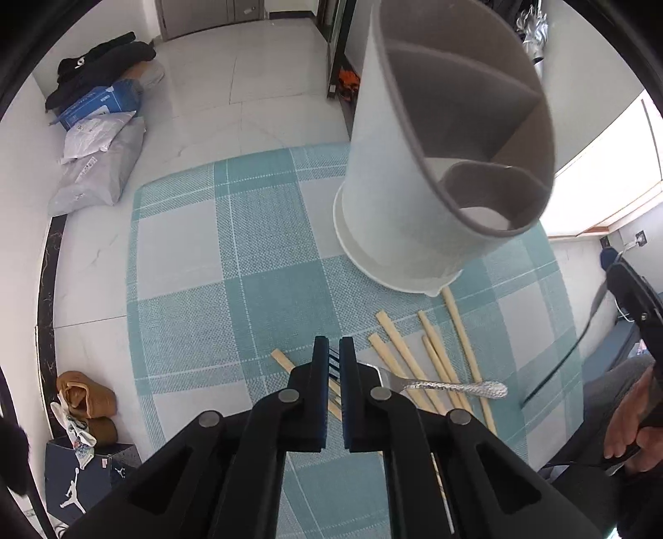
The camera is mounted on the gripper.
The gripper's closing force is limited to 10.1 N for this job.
What's the distance from my viewpoint to the teal checked tablecloth seen at (216, 265) (centimeters)? Just the number.
17.2
Find out if point (495, 113) is farther than 20 centimeters from the camera
Write 1 for yes and 0 for no.
0
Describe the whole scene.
A table with a teal and white checked cloth holds a white and grey divided container, several light wooden sticks and a silver fork near the black gripper jaws. Around it is a pale tiled floor, with bags and a blue box along the left wall and brown shoes on a dark box at the lower left. A person's hand holds a black object at the right edge.
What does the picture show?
A black gripper is over a table where a fork, some wooden sticks and a divided holder sit on a checked cloth.
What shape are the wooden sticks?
They are long, thin and straight.
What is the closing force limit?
10.1 N
Measure how far the silver fork seen at (452, 387) and point (199, 270) are from each other. (in centimeters) Just the number.
20.7
